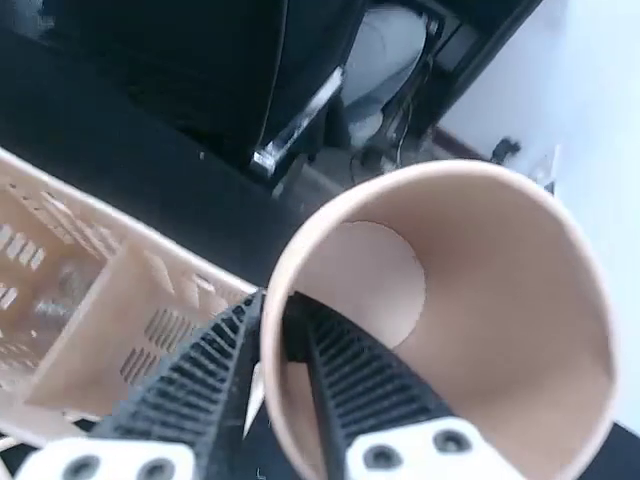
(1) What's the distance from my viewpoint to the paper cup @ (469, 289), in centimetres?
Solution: Approx. 16.6 centimetres.
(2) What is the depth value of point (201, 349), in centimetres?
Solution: Approx. 10.6 centimetres.
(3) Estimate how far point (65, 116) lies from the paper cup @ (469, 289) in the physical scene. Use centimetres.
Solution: Approx. 34.4 centimetres.
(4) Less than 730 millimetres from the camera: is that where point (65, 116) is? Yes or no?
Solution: Yes.
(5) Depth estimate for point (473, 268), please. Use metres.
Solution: Approx. 0.160 metres.
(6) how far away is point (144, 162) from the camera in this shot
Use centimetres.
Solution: Approx. 37.4 centimetres.
